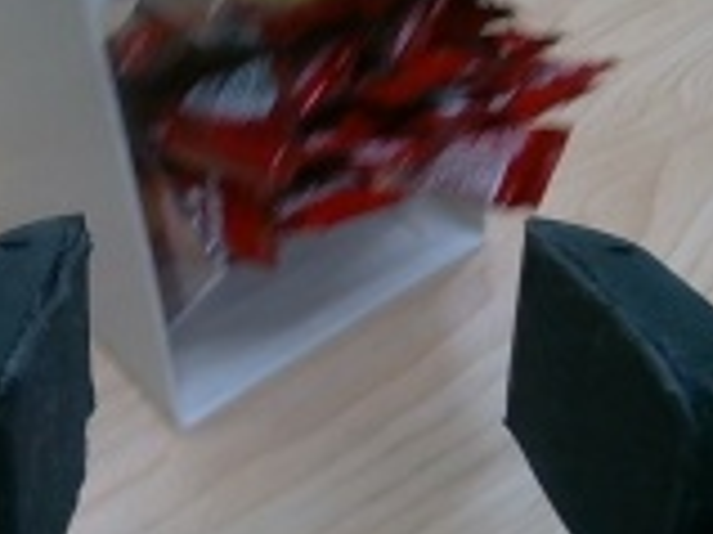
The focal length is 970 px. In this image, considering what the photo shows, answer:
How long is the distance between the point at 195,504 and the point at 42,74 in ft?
0.415

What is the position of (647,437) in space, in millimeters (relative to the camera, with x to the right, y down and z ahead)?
(22, 13, 79)

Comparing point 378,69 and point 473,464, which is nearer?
point 378,69

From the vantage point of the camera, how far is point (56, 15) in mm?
227

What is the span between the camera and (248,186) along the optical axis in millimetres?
219

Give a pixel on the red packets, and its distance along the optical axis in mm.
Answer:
(338, 123), 224 mm

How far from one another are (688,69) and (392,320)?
215 millimetres

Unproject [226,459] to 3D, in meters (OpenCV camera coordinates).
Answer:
(-0.039, 0.056, 0.284)

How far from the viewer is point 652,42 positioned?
18.70 inches

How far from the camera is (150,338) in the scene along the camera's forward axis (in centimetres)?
27.4

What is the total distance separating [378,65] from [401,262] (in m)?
0.131

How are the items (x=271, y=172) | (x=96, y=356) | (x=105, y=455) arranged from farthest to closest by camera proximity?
(x=96, y=356)
(x=105, y=455)
(x=271, y=172)

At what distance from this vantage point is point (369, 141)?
229 millimetres

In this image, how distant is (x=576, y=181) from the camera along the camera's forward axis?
39.5cm

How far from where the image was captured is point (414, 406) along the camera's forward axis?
0.308 metres

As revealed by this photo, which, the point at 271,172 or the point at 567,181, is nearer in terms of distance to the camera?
the point at 271,172

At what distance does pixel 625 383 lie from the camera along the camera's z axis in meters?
0.083
